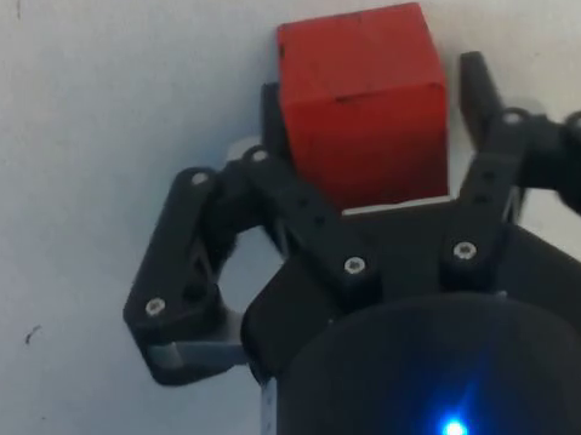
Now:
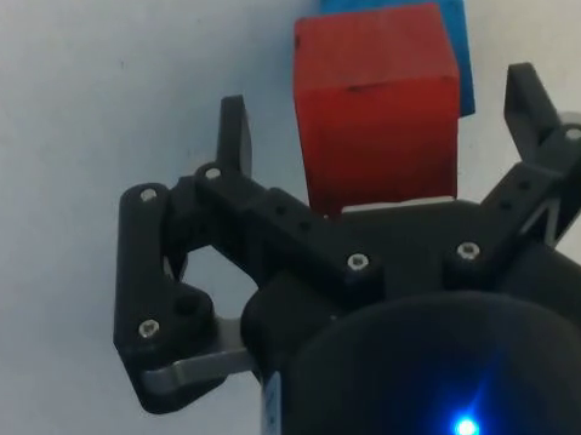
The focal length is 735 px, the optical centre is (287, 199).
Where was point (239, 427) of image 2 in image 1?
[16, 226]
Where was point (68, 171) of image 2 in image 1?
out of view
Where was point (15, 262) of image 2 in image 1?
out of view
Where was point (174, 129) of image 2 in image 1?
out of view
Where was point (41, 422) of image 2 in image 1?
out of view
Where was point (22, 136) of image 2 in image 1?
out of view
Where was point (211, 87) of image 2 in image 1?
out of view
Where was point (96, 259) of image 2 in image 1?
out of view
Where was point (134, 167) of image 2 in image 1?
out of view
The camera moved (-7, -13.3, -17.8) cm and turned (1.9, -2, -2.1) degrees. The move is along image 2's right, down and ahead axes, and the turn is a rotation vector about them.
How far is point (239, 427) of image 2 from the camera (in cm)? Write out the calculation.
Same point in image 1: (16, 226)
Lens distortion: small
Corrected for the turn = (16, 226) rotated by (-1.9, 2, 2.1) degrees = (43, 241)
Parallax in x = 43 − 239 = -196 px
Pixels from centre = 43 − 287 = -244 px
Depth = (focal length × move right − pixels from centre × move ahead) ÷ parallax = (735 × (-7) − (-244) × (-17.8)) ÷ (-196) = (-5145 − 4343.2) ÷ (-196) = -9488.2 ÷ (-196) = 48.4 cm
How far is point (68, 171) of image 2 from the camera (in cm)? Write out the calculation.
Same point in image 1: out of view, so can't triangulate
Depth ≈ 36.1 cm
